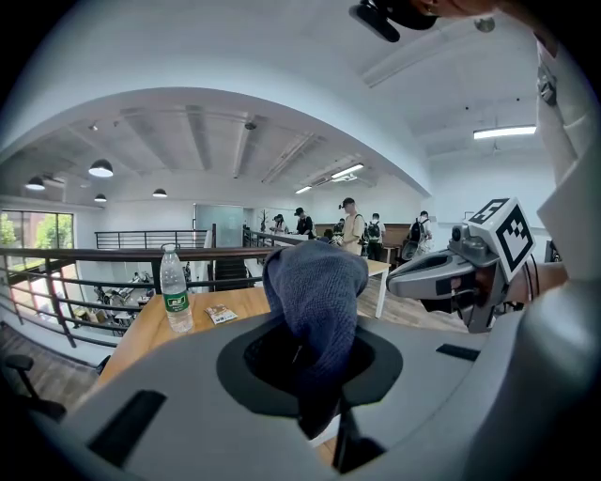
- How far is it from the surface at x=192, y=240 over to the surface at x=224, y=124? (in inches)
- 160.4 in
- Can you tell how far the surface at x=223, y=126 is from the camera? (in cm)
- 272.3 cm
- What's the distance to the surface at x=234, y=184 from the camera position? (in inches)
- 209.7 in
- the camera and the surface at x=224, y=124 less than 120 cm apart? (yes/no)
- No
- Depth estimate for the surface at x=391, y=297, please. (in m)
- 2.203 m
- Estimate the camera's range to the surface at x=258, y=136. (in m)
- 3.233 m
